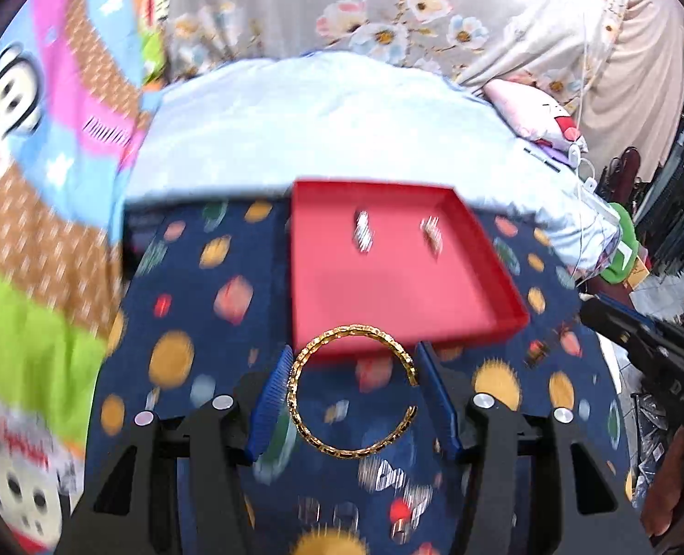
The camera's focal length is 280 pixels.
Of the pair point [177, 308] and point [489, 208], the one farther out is point [489, 208].
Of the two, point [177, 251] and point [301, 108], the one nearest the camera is point [177, 251].
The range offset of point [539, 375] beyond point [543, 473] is 8.7 in.
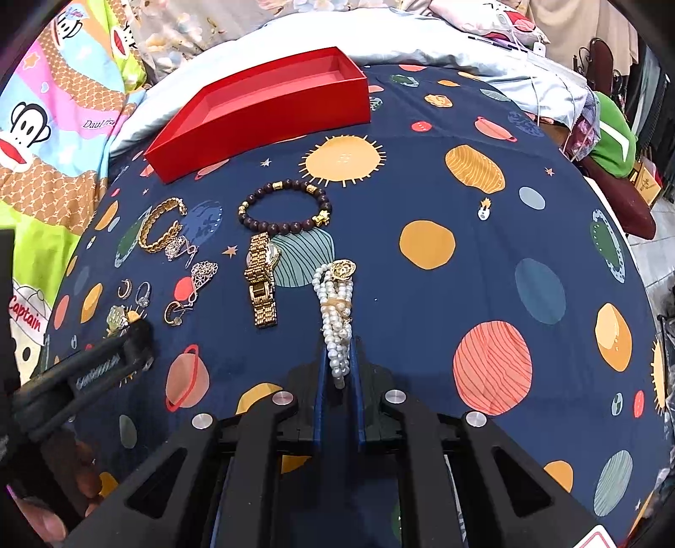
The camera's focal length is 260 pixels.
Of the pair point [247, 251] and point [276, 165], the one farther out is point [276, 165].
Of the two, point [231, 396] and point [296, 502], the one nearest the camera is point [296, 502].
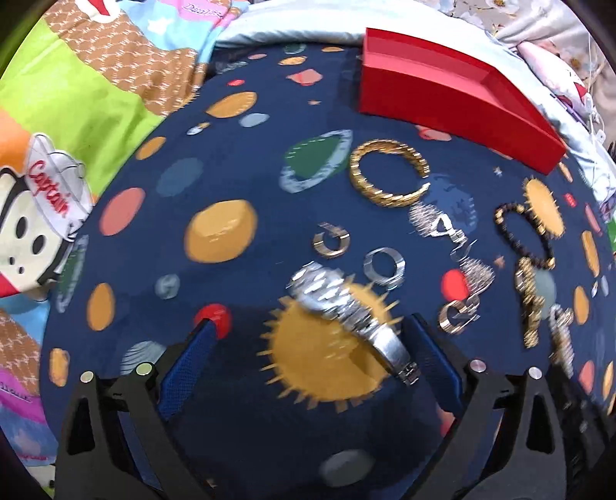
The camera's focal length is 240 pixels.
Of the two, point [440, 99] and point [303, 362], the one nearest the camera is point [303, 362].
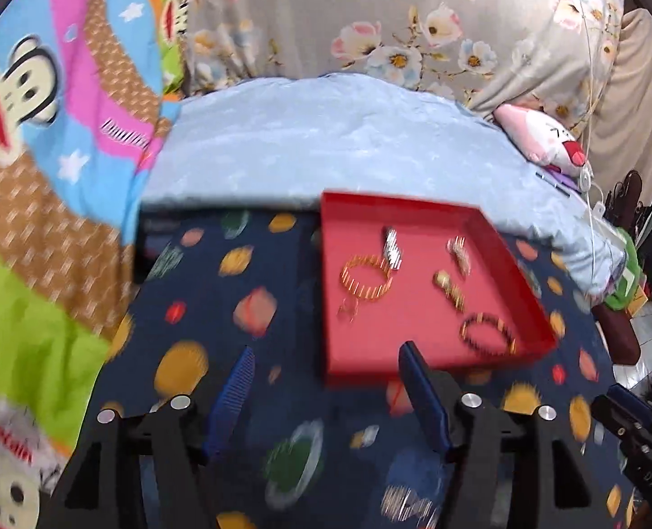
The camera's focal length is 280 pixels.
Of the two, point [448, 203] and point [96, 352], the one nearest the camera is point [96, 352].
